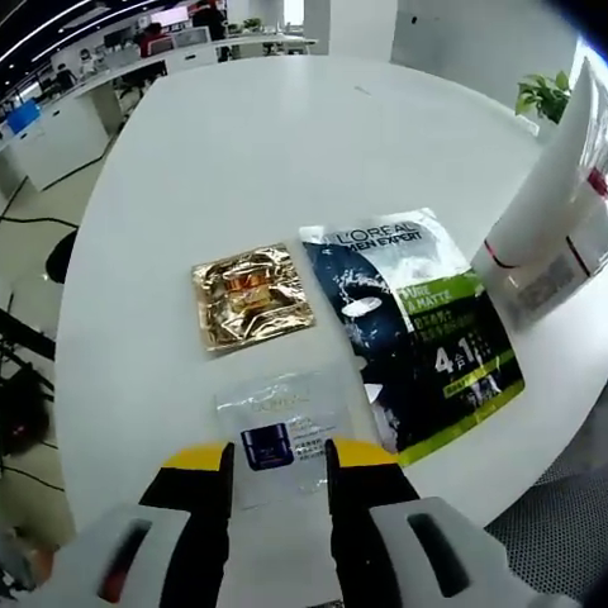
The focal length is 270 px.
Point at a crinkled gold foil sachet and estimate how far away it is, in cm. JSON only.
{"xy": [252, 298], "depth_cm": 15.7}
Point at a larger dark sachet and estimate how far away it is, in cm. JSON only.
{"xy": [414, 323], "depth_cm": 14.2}
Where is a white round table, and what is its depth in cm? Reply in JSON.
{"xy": [236, 138], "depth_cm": 24.9}
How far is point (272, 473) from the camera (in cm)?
11.6
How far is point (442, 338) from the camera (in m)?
0.138
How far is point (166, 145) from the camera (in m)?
0.260
